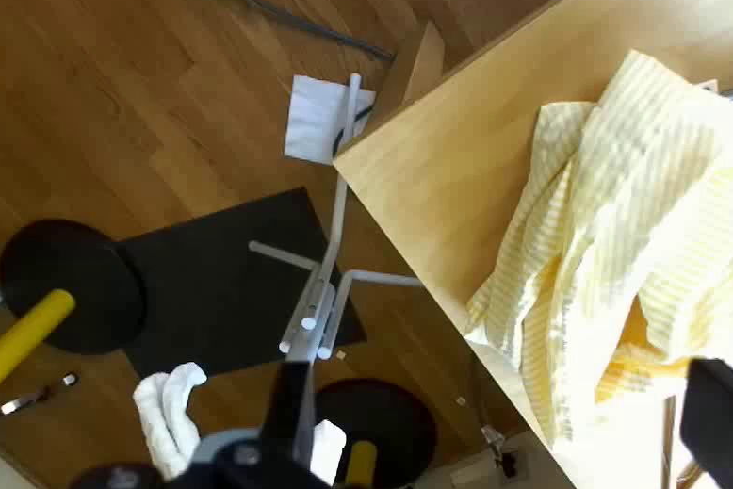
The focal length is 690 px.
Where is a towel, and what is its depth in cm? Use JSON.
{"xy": [628, 286], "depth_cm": 55.7}
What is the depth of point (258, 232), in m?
1.518
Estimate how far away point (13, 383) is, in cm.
183.0
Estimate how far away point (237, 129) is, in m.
1.419
